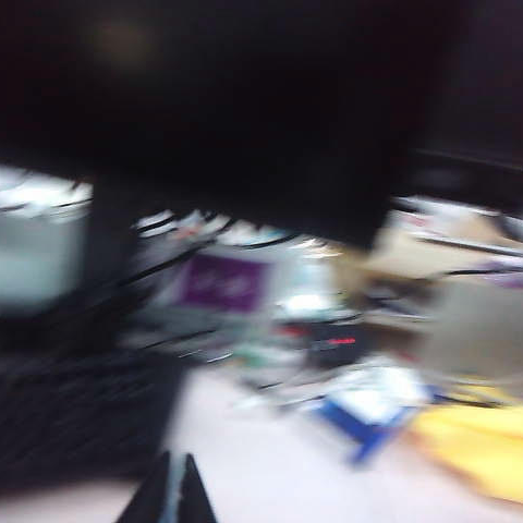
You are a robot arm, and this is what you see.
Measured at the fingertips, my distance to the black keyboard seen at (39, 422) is 42.3 centimeters.
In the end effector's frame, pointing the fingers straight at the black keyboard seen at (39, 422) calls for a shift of 16.8 centimeters to the left and 27.9 centimeters down.
